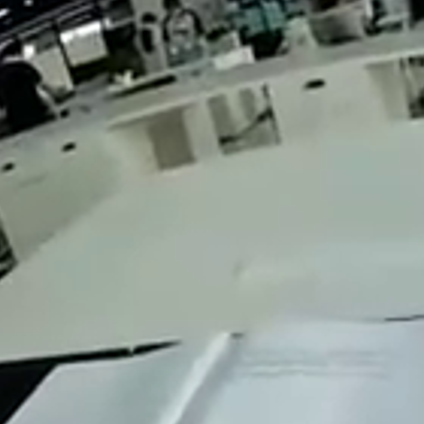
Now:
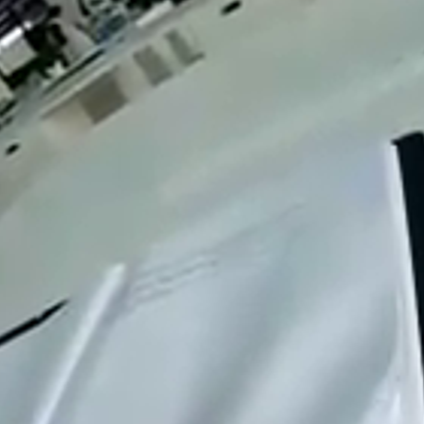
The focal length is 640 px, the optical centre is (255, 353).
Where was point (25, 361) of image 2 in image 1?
[122, 389]
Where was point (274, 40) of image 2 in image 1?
[360, 153]
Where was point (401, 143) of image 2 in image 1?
out of view
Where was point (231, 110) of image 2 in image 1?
[321, 217]
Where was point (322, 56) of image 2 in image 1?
[410, 195]
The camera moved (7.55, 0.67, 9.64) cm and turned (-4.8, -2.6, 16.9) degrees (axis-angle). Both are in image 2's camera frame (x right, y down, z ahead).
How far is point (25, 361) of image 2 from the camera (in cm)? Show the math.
Same point in image 1: (122, 389)
Lens distortion: too large to triangulate
Depth ≈ 40.7 cm
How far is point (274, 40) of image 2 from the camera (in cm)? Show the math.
Same point in image 1: (360, 153)
Lens distortion: too large to triangulate
Depth ≈ 79.0 cm
